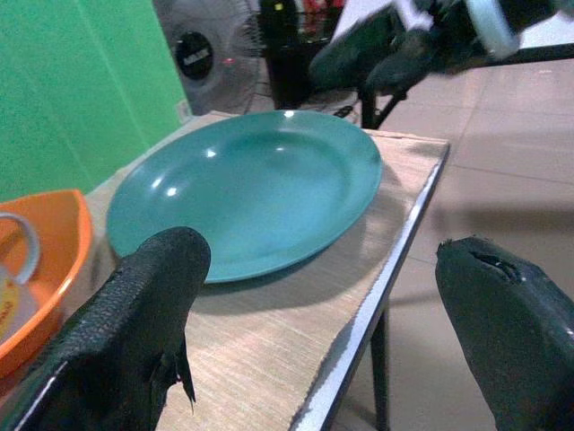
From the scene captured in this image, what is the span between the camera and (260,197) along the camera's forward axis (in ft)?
1.019

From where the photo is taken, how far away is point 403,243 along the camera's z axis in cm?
25.8

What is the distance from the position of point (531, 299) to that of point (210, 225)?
0.843ft

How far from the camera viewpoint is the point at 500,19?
0.625 ft

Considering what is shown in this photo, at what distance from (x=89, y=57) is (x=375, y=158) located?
0.308 metres

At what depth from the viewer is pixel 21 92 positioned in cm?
32.7

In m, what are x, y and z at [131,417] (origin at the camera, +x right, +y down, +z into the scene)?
(-0.028, 0.036, 0.064)

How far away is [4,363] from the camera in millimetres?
180

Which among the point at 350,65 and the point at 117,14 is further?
the point at 117,14

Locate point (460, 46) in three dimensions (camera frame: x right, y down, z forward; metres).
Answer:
(0.100, -0.099, 0.214)

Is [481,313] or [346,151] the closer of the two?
[481,313]

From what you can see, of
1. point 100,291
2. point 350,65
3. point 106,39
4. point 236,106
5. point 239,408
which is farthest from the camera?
point 236,106

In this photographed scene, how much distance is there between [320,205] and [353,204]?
0.035 metres

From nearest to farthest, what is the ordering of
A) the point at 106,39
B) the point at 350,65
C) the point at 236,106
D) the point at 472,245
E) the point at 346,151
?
the point at 472,245, the point at 350,65, the point at 346,151, the point at 106,39, the point at 236,106

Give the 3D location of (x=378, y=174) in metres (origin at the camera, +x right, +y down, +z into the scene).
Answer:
(0.064, -0.030, 0.270)

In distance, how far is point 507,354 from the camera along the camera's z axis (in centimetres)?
7.1

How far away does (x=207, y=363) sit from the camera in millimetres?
210

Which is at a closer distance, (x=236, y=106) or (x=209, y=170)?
(x=209, y=170)

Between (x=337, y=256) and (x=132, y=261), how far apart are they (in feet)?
0.634

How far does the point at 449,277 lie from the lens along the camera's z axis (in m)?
0.093

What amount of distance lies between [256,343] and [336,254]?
82mm

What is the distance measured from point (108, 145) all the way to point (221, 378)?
1.018ft

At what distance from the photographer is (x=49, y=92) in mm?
345
